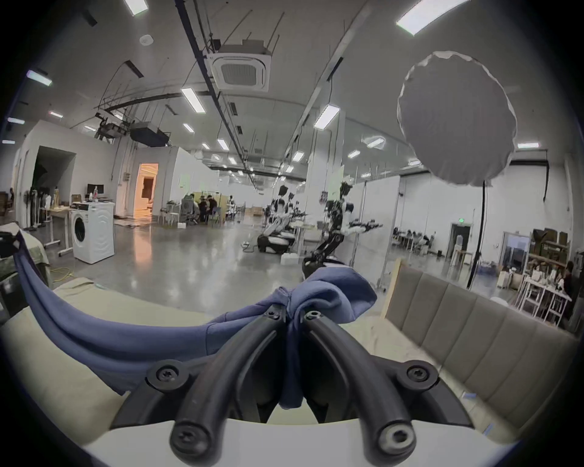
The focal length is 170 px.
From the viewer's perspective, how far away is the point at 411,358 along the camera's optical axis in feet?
1.624

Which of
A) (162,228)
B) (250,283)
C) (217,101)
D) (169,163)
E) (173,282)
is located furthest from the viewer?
(169,163)

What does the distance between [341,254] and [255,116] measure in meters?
6.570

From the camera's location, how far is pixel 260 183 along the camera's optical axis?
755.9 centimetres

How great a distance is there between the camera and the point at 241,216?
735.3 cm

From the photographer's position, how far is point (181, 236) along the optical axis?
13.377 feet

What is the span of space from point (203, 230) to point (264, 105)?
5264 millimetres

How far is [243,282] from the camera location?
2.216 meters

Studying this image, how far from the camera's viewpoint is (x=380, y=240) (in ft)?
8.179

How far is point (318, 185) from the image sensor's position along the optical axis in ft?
19.662

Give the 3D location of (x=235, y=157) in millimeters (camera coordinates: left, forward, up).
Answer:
(2682, 7468, 3658)

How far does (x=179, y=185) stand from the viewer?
19.349 ft

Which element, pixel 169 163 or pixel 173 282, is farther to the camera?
pixel 169 163

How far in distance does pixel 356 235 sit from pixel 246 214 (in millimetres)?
5283

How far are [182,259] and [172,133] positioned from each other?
6759 mm

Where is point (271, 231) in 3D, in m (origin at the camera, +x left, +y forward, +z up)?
(0.474, 3.936, 0.046)

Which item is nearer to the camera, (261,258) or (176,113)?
(261,258)

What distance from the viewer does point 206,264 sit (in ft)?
8.563

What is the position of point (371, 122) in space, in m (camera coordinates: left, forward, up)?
(-3.242, 5.650, 4.569)

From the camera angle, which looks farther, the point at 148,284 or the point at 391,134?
the point at 391,134

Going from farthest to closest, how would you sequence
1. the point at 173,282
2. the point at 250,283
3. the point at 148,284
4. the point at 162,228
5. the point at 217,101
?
1. the point at 162,228
2. the point at 217,101
3. the point at 250,283
4. the point at 173,282
5. the point at 148,284

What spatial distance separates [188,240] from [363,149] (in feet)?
26.416

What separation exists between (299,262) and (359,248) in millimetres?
1236
